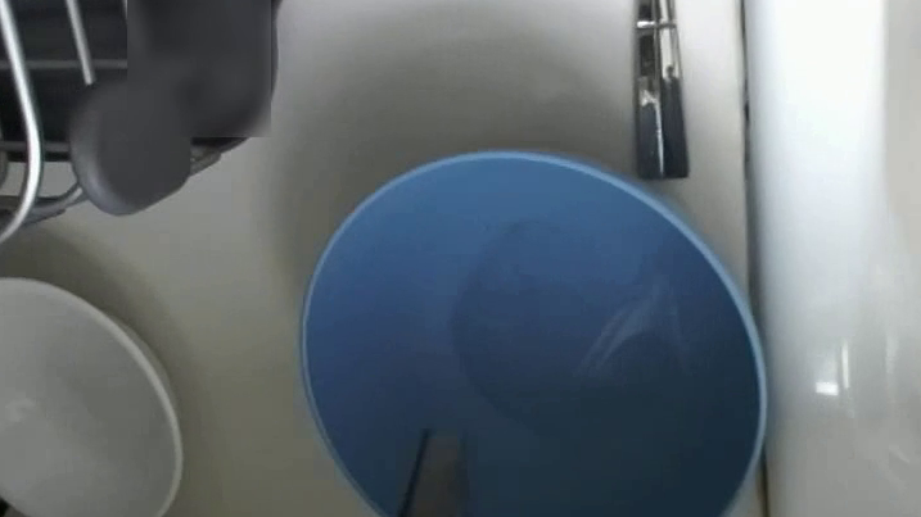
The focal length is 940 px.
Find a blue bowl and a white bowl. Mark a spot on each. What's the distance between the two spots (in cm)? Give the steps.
Blue bowl: at (552, 347), depth: about 39.3 cm
White bowl: at (54, 408), depth: about 47.1 cm
Offset in the image plane: about 25.0 cm
Depth offset = 47.1 - 39.3 = 7.8 cm
Straight-line distance = sqrt(offset in the image plane^2 + depth offset^2) = sqrt(25.0^2 + 7.8^2) = 26.2 cm
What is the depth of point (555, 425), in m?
0.401
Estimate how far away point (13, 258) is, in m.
0.453
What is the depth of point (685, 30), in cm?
33.1
